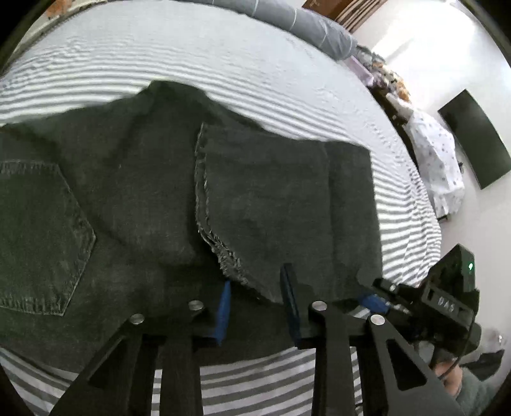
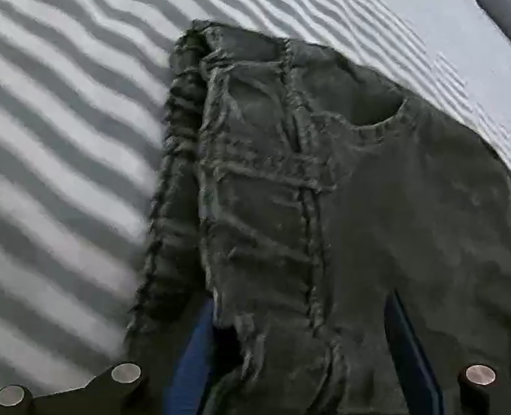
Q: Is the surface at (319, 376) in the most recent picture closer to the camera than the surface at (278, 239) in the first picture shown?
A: Yes
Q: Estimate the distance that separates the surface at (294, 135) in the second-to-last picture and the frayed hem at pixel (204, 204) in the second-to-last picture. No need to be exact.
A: ~6 inches
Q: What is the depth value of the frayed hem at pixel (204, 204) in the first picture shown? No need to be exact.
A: ~5 inches
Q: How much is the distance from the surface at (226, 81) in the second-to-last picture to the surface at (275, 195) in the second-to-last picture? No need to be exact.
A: ~7 inches
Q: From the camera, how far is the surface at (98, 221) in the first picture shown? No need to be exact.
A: ~4 inches
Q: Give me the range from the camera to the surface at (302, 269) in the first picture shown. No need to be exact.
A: ~6 inches
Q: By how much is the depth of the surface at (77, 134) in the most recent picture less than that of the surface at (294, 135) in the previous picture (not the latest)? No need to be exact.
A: 5 inches
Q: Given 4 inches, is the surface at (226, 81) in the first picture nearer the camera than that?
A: No
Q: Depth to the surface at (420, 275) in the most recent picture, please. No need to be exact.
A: ~7 inches
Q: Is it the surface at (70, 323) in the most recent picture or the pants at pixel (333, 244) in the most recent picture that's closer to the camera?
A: The surface at (70, 323) in the most recent picture
